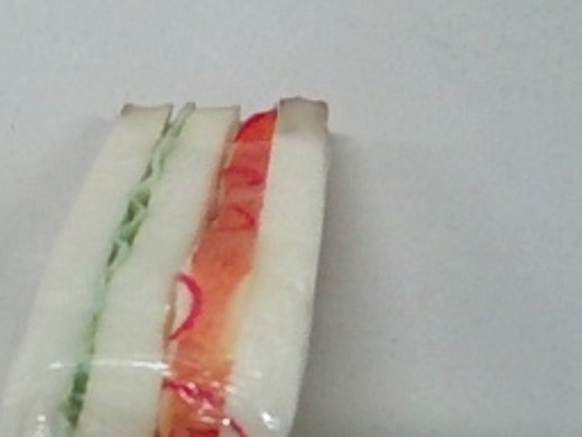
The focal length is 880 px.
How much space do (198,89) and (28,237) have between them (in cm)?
5.5

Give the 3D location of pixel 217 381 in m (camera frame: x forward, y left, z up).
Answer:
(0.127, 0.011, -0.024)

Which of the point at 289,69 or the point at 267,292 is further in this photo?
the point at 289,69

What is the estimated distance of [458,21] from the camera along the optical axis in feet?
0.714

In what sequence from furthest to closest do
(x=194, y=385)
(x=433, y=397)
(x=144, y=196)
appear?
(x=433, y=397)
(x=144, y=196)
(x=194, y=385)

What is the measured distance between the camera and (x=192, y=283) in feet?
0.460

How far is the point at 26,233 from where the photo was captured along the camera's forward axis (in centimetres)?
21.4

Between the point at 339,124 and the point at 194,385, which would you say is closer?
the point at 194,385

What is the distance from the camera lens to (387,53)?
21.7cm

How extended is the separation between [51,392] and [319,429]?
4.00 inches

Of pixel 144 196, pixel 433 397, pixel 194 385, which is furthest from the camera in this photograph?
pixel 433 397

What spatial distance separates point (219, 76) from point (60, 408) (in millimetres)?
113

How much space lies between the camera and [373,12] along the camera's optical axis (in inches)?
8.56

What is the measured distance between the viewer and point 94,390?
0.124m

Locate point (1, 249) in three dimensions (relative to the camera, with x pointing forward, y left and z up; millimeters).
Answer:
(214, 72, -7)

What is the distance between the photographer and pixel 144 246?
0.146 metres

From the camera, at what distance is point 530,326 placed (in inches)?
8.44

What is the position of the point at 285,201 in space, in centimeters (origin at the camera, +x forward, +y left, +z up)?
(15.6, 0.1, 0.3)

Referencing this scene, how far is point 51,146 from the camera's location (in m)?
0.215

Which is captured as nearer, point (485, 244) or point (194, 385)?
point (194, 385)

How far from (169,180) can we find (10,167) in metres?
0.073

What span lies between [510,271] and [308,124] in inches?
2.76
